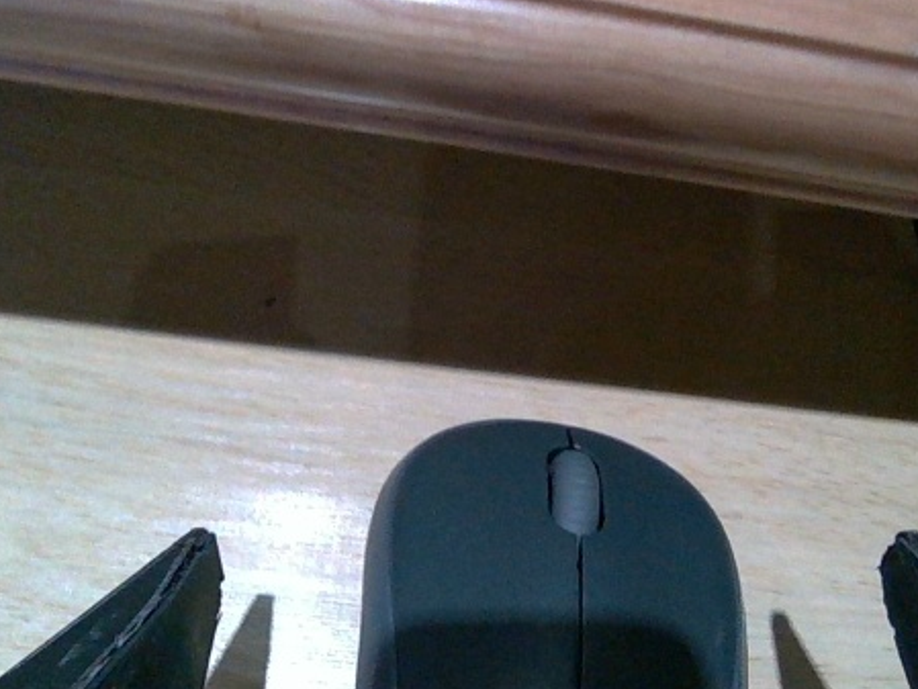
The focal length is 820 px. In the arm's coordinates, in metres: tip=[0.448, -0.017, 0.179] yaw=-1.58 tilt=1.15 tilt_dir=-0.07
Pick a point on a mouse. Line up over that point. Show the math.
Mouse: pixel (551, 657)
Spot straight below the gripper: (527, 588)
Error right in the image ≈ 0.003 m
Error up in the image ≈ -0.009 m
Image right, in the arm's axes = (cos(yaw), sin(yaw)) = (cos(-1.58), sin(-1.58)) = (-0.009, -1.000)
Image up, in the arm's axes = (-sin(yaw), cos(yaw)) = (1.000, -0.009)
Move = error right * image right + error up * image up = 0.003 * (-0.009, -1.000) + (-0.009) * (1.000, -0.009) = (-0.009, -0.003) m
Target = tip + move = (0.448, -0.017) + (-0.009, -0.003) = (0.439, -0.020) m
Length of the move = sqrt((-0.009)^2 + (-0.003)^2) = 0.009 m
Lined up to begin with (within 0.02 m)? 0.009 < 0.02, so yes
